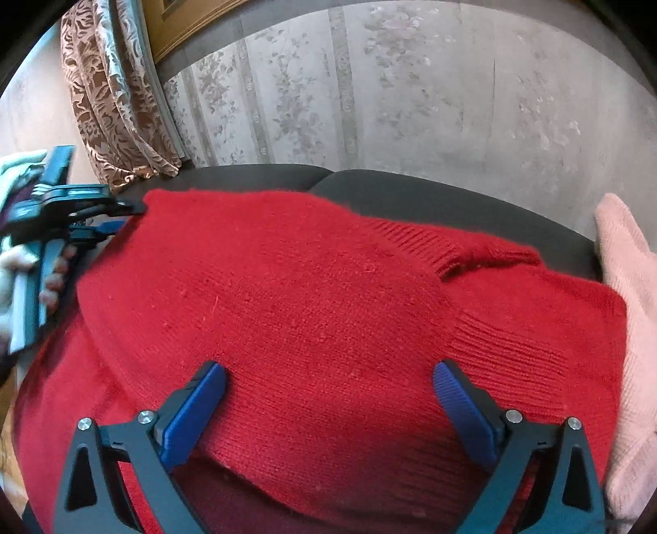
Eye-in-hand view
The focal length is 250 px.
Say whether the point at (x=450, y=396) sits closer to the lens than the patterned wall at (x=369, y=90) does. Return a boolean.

True

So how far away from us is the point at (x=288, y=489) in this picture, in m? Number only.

0.07

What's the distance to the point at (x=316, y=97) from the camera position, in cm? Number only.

28

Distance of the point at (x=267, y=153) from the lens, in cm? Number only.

39

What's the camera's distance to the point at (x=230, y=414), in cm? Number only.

9

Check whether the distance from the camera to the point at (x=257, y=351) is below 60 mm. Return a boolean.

False

